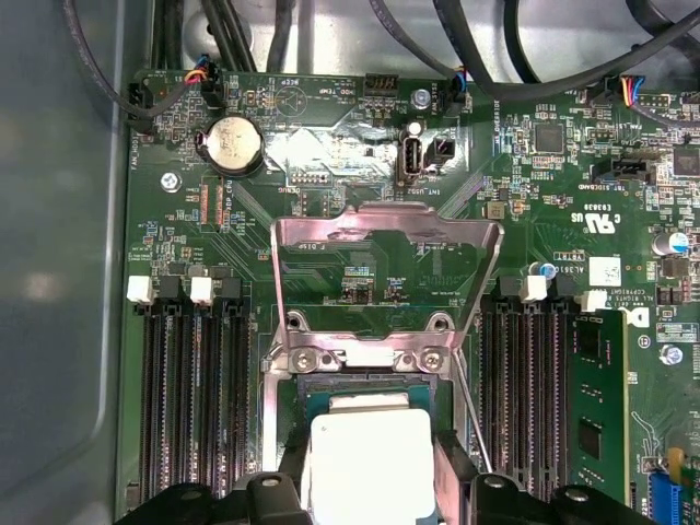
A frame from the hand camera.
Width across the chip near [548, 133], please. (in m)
0.012 m
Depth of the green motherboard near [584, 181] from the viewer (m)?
0.172 m
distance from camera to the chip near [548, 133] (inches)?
6.8 in
